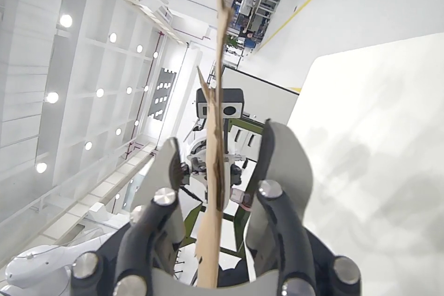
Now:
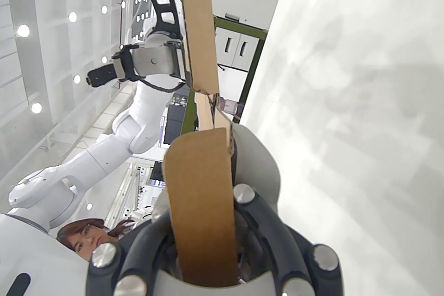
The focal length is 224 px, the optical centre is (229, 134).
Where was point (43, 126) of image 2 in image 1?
[41, 186]
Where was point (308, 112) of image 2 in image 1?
[324, 224]
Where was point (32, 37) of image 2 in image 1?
[59, 104]
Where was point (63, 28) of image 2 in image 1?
[88, 100]
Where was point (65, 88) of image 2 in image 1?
[74, 152]
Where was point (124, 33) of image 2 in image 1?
[142, 112]
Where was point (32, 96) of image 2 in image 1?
[41, 155]
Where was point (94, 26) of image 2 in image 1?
[117, 102]
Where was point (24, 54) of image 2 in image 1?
[46, 117]
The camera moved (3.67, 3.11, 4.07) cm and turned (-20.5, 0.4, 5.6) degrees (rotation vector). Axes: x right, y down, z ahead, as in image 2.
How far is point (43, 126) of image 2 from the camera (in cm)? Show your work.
Same point in image 1: (41, 186)
Lens distortion: too large to triangulate
Depth by eye: about 450.7 cm
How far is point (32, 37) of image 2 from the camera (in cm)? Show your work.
Same point in image 1: (59, 104)
Lens distortion: too large to triangulate
Depth by eye: about 393.7 cm
